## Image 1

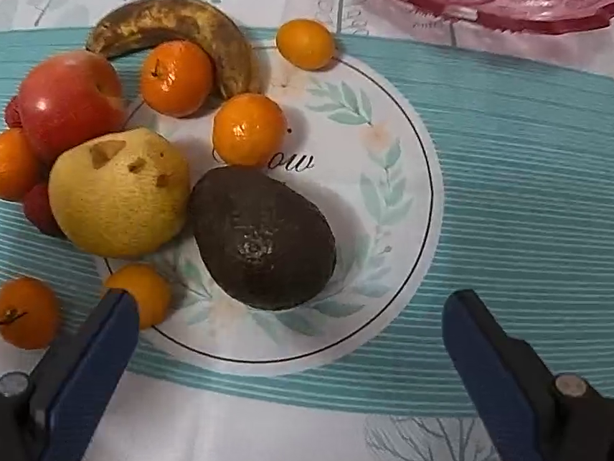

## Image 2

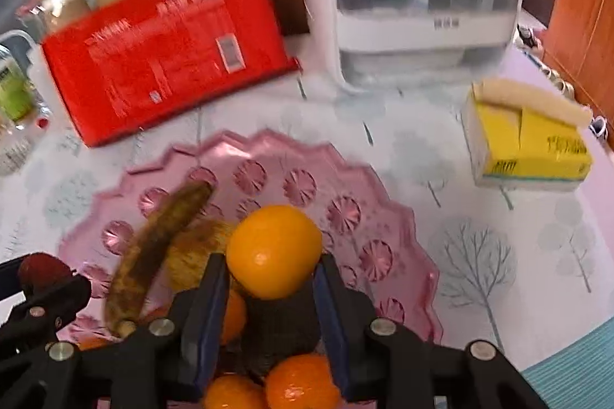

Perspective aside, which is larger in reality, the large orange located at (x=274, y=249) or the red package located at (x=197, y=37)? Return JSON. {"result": "red package"}
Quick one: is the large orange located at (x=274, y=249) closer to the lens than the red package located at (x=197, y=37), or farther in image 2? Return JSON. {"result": "closer"}
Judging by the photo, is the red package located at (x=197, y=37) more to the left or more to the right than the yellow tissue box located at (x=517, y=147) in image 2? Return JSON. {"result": "left"}
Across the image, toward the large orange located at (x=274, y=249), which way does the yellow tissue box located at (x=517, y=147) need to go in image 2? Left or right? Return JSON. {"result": "left"}
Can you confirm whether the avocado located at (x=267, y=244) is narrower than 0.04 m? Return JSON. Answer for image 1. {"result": false}
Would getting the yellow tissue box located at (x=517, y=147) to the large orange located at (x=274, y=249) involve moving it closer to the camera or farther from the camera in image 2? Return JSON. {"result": "closer"}
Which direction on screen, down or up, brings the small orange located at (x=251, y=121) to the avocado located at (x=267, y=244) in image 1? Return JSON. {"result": "down"}
